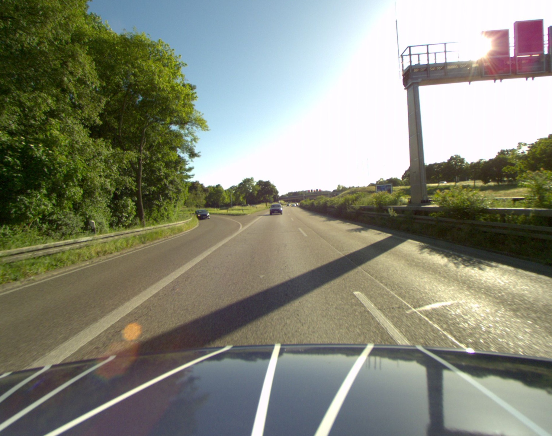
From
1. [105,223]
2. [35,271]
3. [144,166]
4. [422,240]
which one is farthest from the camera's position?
[144,166]

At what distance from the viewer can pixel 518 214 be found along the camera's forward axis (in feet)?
24.1

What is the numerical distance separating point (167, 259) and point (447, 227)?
10121mm

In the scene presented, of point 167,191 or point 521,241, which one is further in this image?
point 167,191

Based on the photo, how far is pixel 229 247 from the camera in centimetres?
1090

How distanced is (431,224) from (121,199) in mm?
18140

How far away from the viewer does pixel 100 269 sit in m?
8.17

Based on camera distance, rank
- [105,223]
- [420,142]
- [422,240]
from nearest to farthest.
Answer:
[422,240], [420,142], [105,223]

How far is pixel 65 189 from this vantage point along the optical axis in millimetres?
10912

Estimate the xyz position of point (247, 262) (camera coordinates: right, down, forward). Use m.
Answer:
(-0.85, 1.28, 8.12)

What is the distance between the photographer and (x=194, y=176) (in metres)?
42.0

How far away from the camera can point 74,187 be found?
11.1 metres

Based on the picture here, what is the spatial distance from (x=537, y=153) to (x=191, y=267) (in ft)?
239

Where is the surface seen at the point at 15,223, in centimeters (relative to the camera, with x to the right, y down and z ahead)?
(-906, 17, 966)

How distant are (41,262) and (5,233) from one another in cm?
317

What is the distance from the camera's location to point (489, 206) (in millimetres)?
8447

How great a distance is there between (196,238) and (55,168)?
687 cm

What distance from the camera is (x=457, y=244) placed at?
9.17 metres

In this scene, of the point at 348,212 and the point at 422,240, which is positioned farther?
the point at 348,212

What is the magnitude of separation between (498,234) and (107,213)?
56.8ft

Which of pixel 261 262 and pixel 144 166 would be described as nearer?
pixel 261 262

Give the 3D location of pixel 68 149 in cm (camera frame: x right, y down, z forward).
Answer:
(-966, -321, 1270)

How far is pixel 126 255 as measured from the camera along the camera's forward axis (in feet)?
35.2
